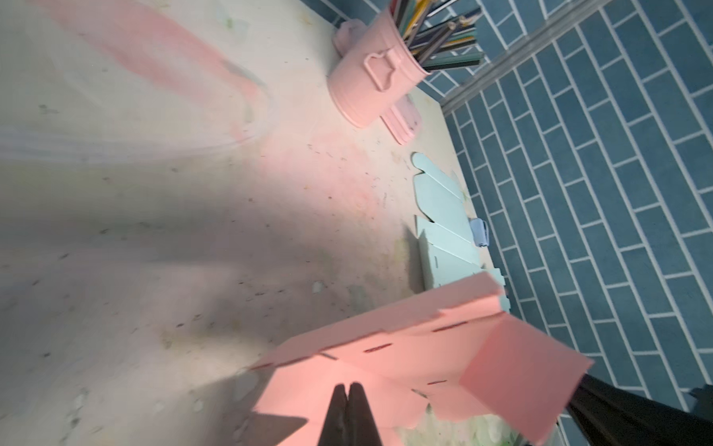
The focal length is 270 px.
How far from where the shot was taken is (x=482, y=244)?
62.0cm

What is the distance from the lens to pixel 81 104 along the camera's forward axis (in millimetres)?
182

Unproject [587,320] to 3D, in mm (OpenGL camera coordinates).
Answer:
(511, -204, -601)

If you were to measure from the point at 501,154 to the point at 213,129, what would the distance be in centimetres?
71.5

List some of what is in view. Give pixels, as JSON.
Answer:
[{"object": "box", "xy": [387, 373]}]

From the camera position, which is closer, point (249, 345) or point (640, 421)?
point (640, 421)

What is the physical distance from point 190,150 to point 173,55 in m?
0.091

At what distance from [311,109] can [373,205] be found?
145mm

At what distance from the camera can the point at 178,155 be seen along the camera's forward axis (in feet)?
0.705

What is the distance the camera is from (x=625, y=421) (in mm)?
144

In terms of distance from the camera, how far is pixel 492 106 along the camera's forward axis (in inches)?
29.70

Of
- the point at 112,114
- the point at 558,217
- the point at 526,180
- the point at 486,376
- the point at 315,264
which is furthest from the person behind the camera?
the point at 526,180

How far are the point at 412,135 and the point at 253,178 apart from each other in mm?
325

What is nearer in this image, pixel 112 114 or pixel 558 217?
pixel 112 114

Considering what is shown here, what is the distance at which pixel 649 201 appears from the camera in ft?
1.803

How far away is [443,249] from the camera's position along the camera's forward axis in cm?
49.6

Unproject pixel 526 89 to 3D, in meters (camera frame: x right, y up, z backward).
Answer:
(0.418, 0.304, -0.702)

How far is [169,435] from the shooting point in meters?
0.151
